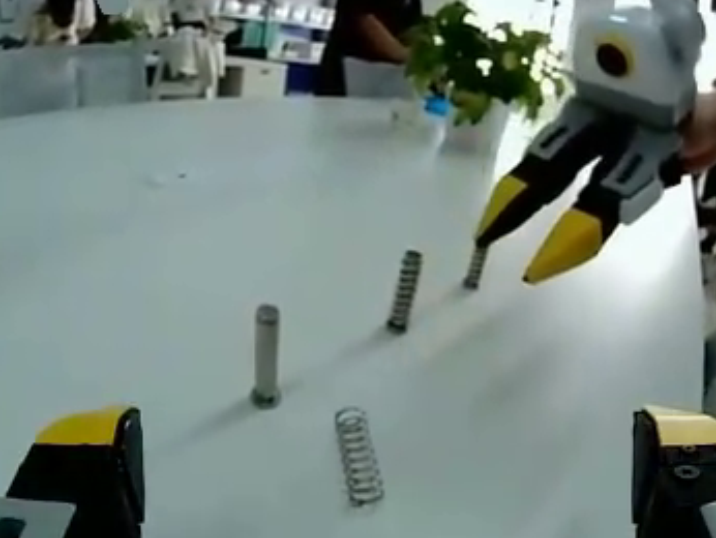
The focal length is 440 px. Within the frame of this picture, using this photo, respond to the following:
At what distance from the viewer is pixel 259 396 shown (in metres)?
0.220

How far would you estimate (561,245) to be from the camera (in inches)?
8.27

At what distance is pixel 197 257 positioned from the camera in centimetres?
34.7

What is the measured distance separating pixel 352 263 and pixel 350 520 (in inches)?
9.40

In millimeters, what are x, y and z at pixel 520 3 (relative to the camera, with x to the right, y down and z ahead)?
(1844, -2975, 4038)

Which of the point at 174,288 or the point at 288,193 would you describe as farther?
the point at 288,193

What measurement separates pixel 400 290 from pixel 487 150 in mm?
686

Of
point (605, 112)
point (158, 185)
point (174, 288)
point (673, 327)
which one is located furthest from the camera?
point (158, 185)

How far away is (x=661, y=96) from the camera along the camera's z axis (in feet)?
0.614

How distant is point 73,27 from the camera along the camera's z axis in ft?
5.138

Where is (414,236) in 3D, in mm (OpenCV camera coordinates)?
(59, -33, 451)

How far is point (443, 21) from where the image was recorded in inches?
32.72

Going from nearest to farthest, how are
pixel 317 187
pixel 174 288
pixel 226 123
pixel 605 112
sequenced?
pixel 605 112, pixel 174 288, pixel 317 187, pixel 226 123

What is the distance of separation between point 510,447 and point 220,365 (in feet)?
0.552

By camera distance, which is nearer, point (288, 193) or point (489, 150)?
point (288, 193)

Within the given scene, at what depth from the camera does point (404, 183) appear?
624 millimetres

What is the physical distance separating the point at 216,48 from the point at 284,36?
6.808 feet

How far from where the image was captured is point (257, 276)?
33.6 centimetres

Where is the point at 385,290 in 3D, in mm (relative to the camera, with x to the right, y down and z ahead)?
(22, 17, 347)

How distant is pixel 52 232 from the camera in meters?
0.334

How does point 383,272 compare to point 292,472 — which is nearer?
point 292,472

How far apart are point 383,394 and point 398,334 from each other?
0.198 feet

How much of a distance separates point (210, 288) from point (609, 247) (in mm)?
488
